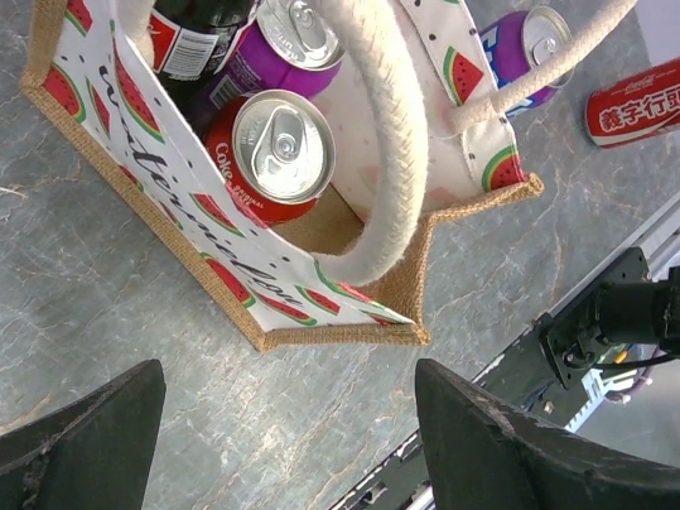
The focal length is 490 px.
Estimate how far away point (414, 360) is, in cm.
41.1
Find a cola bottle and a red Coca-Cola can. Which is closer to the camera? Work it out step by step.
Cola bottle: pixel (198, 34), depth ≈ 18.1 cm
Red Coca-Cola can: pixel (270, 142), depth ≈ 22.6 cm
Comparison: 18.1 < 22.6
Answer: cola bottle
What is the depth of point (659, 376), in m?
0.584
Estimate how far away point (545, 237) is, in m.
0.496
